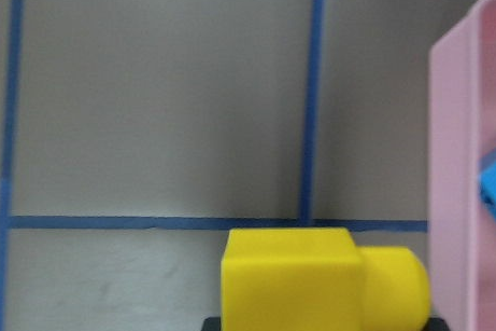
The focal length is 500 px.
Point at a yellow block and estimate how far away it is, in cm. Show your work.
Location: (305, 292)
Opposite edges: (223, 322), (424, 322)
Span in the image = 424 - 223 = 201 px
Real span ≈ 5.6 cm
Depth = focal length · real span / span in the image = 500 · 5.6 / 201 = 13.9 cm
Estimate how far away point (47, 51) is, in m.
0.394
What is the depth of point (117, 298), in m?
0.403
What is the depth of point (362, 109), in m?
0.414
